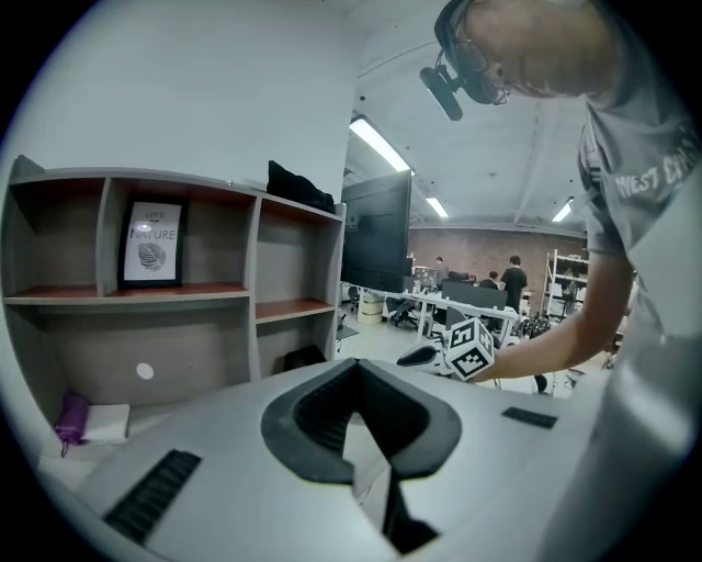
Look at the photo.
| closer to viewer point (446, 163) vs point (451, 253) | point (446, 163) |
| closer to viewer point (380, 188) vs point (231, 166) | point (231, 166) |
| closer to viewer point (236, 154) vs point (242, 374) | point (236, 154) |
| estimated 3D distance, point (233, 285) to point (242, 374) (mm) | 303 |
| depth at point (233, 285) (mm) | 349 |
